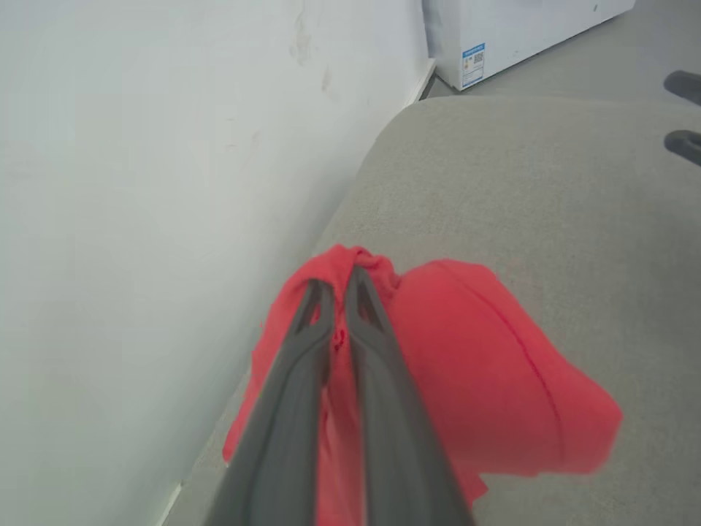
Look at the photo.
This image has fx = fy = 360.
Q: Give the depth of the surface at (317, 27) relative to the camera. Measure in millimetres. No need to be exact.
A: 516
Q: the depth at the surface at (304, 39)? Measure in millimetres. No need to be exact.
A: 505
Q: How far away from the viewer does the surface at (202, 63) sit? Measure in millimetres. No need to be exact.
A: 396
Q: Pick the nearer of the surface at (76, 53) and the surface at (503, 239).
A: surface at (76, 53)
Q: Along the viewing direction, how far away is the surface at (186, 223)? Measure in millimetres. No need to be exact.
A: 452
Q: In this picture, how far from the camera is the surface at (558, 298)? Measure in millimetres. No need to be exact.
A: 359
